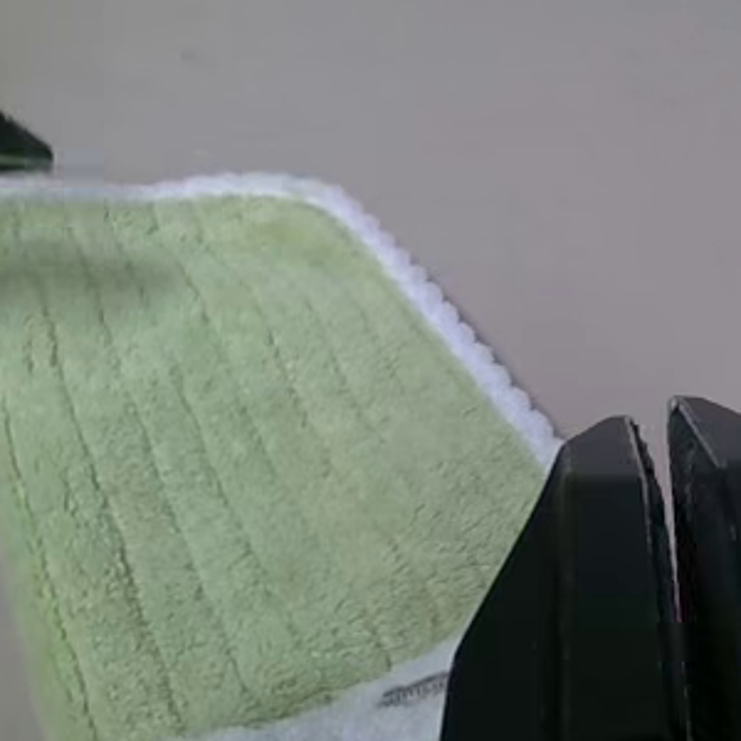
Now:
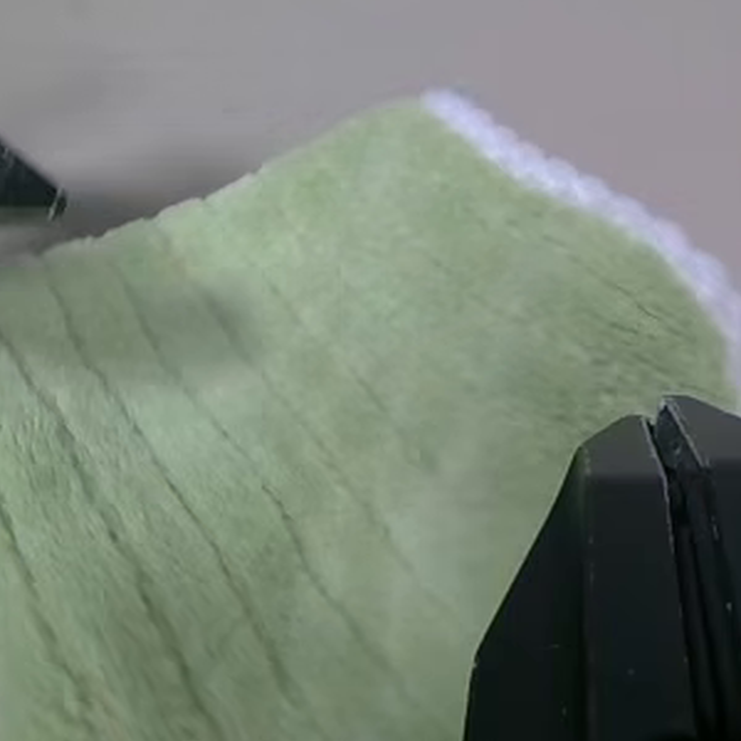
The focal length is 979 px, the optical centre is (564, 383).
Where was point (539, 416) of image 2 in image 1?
hidden
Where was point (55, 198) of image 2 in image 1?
moved
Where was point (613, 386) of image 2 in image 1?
hidden
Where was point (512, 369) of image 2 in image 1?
hidden
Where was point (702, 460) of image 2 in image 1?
on the gripper
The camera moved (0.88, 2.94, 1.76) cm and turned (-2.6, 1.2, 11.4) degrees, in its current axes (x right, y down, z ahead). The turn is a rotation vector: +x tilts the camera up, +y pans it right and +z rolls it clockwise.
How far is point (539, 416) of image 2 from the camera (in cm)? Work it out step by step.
Match in image 1: hidden, so can't triangulate
Depth by eye ≈ 13.5 cm
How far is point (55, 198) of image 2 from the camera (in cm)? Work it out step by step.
Match in image 1: it moved, so can't triangulate
Depth by eye ≈ 16.2 cm
